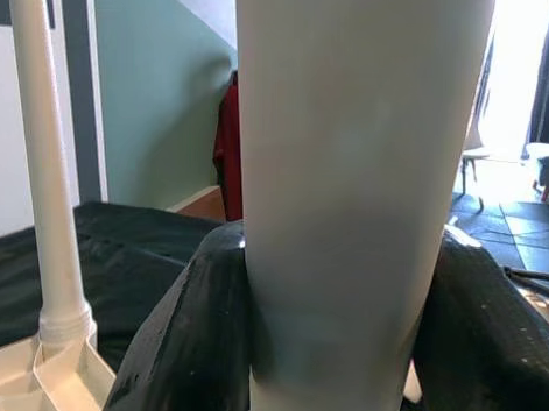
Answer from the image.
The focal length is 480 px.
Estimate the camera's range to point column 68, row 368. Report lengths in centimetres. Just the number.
43.1
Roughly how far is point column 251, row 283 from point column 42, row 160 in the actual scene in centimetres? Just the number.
35.0
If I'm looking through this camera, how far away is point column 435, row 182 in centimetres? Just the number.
6.2
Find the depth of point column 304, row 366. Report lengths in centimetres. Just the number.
7.8
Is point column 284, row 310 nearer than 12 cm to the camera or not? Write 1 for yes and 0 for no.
1
